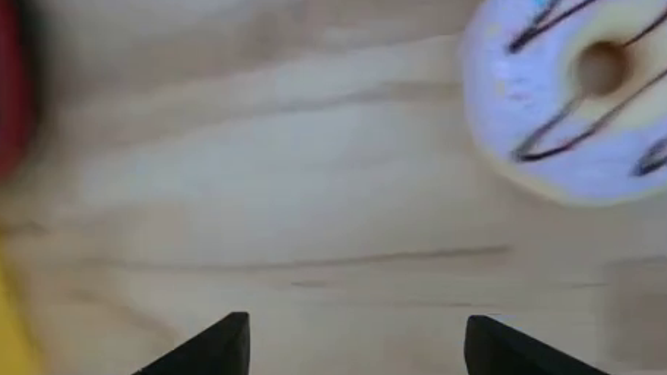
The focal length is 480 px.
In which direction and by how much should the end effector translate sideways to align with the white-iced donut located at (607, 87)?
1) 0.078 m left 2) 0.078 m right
2) 0.078 m right

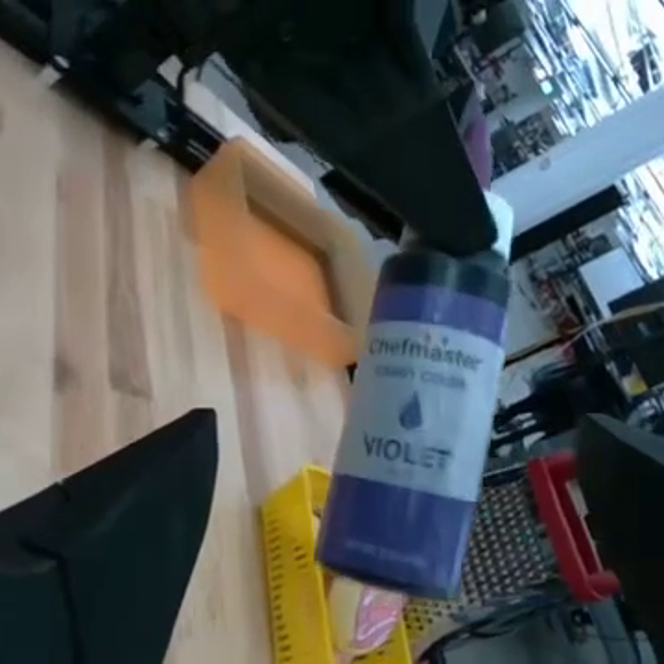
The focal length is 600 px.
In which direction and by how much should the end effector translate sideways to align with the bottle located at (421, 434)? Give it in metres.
0.007 m right.

